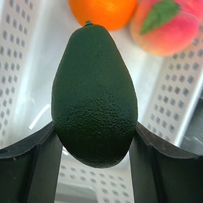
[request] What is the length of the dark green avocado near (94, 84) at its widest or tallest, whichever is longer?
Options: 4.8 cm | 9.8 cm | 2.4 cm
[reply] 9.8 cm
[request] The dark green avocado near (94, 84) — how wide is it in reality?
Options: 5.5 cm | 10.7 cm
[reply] 5.5 cm
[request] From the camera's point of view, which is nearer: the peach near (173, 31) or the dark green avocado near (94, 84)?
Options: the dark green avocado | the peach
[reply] the dark green avocado
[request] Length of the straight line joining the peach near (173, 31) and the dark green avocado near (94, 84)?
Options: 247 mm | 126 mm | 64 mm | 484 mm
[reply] 126 mm
